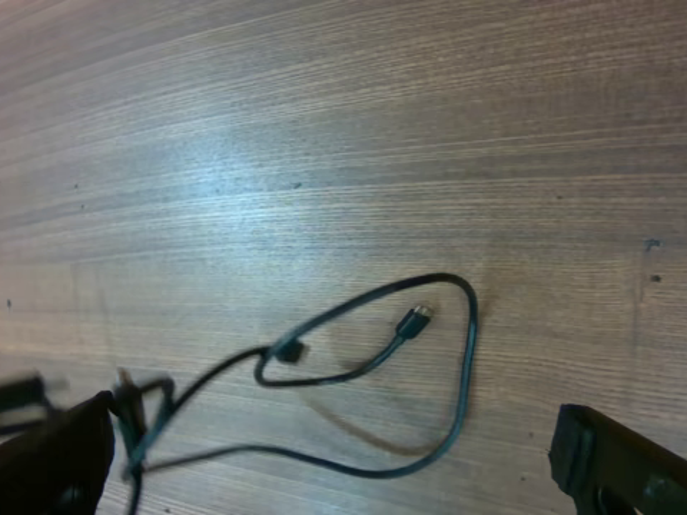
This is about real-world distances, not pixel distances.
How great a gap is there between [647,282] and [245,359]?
291mm

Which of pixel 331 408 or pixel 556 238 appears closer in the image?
pixel 556 238

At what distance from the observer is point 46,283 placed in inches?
18.93

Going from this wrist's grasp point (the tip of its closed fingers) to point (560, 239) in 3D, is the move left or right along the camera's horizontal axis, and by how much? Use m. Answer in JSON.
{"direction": "right", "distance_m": 0.133}

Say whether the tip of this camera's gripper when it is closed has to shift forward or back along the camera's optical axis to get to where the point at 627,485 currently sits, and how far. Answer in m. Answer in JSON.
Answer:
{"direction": "back", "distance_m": 0.020}

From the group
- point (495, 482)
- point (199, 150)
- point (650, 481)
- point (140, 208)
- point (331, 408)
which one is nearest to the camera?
point (650, 481)

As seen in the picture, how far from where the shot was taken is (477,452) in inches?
12.36

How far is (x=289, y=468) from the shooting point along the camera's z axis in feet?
1.234

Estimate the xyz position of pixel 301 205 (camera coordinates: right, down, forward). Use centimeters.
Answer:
(-3.2, -4.0, 35.3)

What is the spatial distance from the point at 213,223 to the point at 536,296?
0.253m

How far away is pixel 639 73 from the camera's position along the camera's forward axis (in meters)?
0.260

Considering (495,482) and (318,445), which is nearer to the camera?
(495,482)

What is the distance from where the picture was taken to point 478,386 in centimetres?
31.0

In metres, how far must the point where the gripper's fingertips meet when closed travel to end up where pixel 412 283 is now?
0.233

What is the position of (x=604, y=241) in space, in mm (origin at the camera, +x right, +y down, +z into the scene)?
(154, -10, 274)

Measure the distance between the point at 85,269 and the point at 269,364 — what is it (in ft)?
0.735

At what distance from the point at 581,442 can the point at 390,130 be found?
26.3 centimetres

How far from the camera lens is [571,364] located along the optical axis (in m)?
0.286

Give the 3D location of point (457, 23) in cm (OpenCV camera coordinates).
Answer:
(7.3, -15.0, 29.7)

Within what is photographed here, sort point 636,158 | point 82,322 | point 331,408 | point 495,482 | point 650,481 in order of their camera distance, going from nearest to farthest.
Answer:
point 650,481 < point 636,158 < point 495,482 < point 331,408 < point 82,322

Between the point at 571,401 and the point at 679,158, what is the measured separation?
15.4cm

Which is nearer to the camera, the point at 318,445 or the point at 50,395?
the point at 318,445

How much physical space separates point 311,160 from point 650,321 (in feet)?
0.795

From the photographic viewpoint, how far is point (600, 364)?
0.280 metres

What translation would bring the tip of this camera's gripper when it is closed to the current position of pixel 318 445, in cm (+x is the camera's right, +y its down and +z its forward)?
(-1.9, 11.3, 26.9)

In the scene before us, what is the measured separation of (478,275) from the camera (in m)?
0.304

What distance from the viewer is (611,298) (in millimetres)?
275
